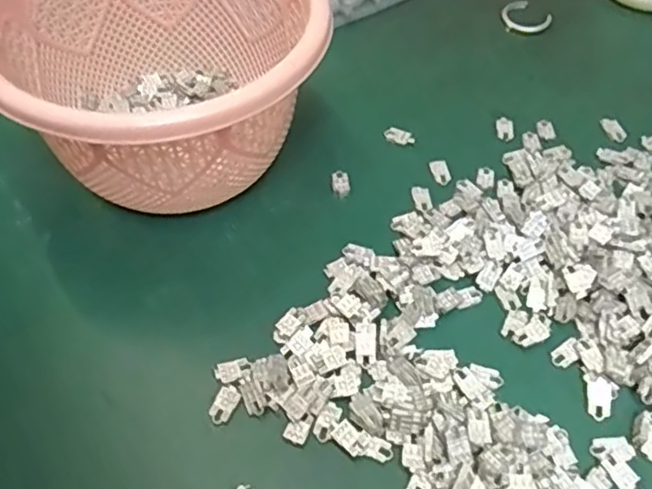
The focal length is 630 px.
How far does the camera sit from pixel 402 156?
336mm

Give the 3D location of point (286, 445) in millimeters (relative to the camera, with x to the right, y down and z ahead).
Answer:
(-15, 77, 243)

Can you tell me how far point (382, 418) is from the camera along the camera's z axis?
24.5 cm

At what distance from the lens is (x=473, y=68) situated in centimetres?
38.1

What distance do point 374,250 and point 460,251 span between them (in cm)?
3.9

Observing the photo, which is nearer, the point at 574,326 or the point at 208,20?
the point at 574,326

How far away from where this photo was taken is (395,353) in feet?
0.855

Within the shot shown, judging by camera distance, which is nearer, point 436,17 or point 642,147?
point 642,147

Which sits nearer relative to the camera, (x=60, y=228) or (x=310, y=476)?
(x=310, y=476)

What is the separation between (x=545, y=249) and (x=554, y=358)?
2.04 inches

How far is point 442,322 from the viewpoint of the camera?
27.6cm

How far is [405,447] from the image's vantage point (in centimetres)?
24.0

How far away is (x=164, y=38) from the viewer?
0.346m

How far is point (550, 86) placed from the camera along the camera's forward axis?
0.370 m

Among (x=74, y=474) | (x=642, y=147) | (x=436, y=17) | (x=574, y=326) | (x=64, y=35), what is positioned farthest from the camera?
(x=436, y=17)

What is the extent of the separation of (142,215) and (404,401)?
0.150m

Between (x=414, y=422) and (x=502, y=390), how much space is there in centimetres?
4.2

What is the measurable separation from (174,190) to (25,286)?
0.081m

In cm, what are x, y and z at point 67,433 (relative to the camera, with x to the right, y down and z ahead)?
(-9.9, 7.3, 24.1)

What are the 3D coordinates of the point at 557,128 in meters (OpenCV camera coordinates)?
(0.127, -0.064, 0.349)

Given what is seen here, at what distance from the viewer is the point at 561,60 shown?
388 mm

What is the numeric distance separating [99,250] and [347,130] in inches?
5.73

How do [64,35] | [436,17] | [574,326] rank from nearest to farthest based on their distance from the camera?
[574,326]
[64,35]
[436,17]
